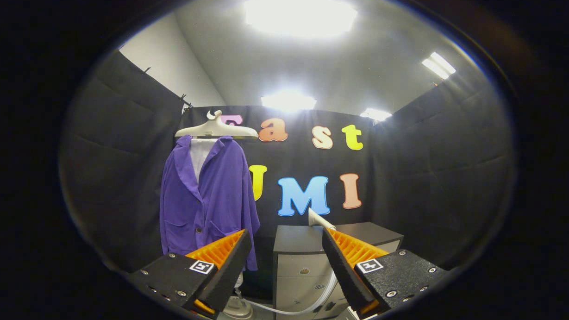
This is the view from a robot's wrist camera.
depth reading for pixel (338, 167) = 1112 millimetres
depth of pixel (369, 205) = 1022 millimetres
pixel (330, 204) depth from viewpoint = 999 millimetres
pixel (362, 175) vs pixel (364, 128) nearer = pixel (362, 175)
pixel (362, 175) ↔ pixel (364, 128) distance = 551 millimetres
pixel (201, 229) distance from lens = 392 millimetres
estimated depth of pixel (339, 90) = 2717 millimetres
